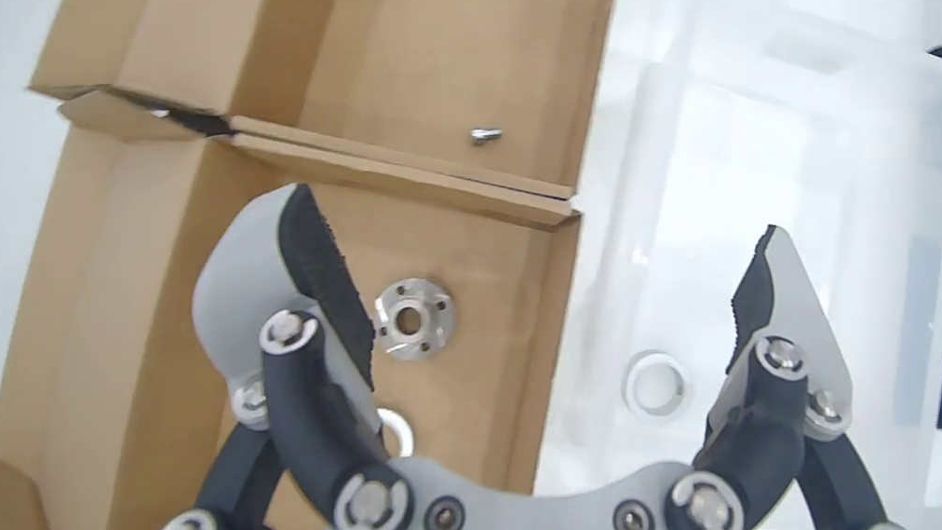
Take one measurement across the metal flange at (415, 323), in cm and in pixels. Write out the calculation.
Actual size: about 5.6 cm
Endpoints: (412, 277), (418, 359)
Apparent size = sqrt((418 - 412)^2 + (359 - 277)^2) = 82 px
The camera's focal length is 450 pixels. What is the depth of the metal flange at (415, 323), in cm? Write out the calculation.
Distance = focal length * actual size / apparent size = 450 * 5.6 / 82 = 30.7 cm
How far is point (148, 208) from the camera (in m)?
0.280
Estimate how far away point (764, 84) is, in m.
0.365
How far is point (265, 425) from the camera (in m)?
0.076
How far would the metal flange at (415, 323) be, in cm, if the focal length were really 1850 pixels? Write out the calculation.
Distance = focal length * actual size / apparent size = 1850 * 5.6 / 82 = 126.3 cm
